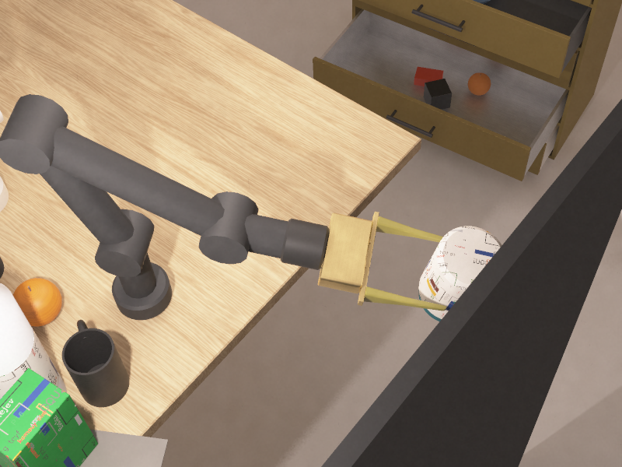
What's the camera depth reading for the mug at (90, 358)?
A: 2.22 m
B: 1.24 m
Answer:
B: 1.24 m
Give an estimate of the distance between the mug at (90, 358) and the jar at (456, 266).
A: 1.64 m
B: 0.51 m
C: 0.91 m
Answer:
B: 0.51 m
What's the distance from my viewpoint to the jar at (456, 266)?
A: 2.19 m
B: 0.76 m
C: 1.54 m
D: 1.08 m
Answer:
D: 1.08 m
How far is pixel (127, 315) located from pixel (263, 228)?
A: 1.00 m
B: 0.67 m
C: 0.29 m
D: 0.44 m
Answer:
C: 0.29 m
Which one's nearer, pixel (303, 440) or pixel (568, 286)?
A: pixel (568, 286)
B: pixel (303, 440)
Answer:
A: pixel (568, 286)
